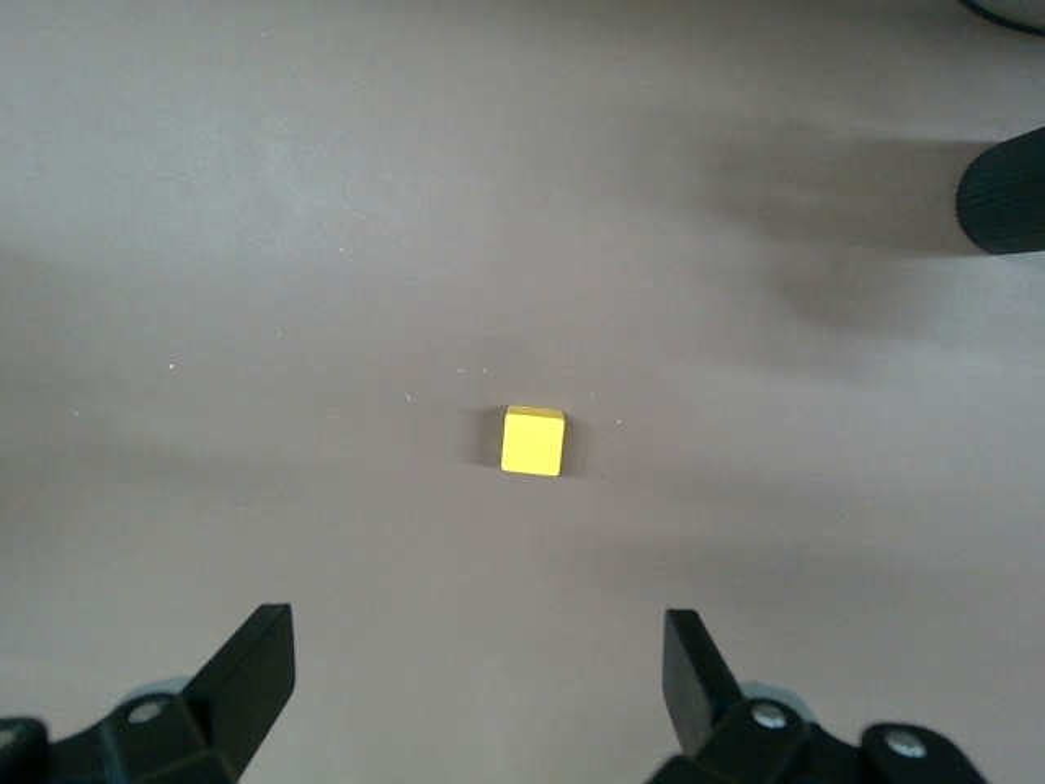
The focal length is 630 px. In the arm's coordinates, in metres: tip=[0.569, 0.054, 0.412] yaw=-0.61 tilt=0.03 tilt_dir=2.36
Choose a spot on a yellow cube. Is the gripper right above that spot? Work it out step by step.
Yellow cube: at (534, 432)
Going straight down, the gripper lands at: (520, 416)
Offset right in the picture ~ 0.011 m
Offset up in the picture ~ -0.013 m
Picture right, in the arm's axes = (cos(yaw), sin(yaw)) = (cos(-0.61), sin(-0.61)) = (0.820, -0.573)
Picture up, in the arm's axes = (-sin(yaw), cos(yaw)) = (0.573, 0.820)
Move = offset right * picture right + offset up * picture up = 0.011 * (0.820, -0.573) + (-0.013) * (0.573, 0.820) = (0.002, -0.017) m
Goal = tip + move = (0.569, 0.054) + (0.002, -0.017) = (0.571, 0.037) m
Length of the move = sqrt(0.002**2 + (-0.017)**2) = 0.017 m
Lined up (within 0.02 m)? 0.017 < 0.02, so yes
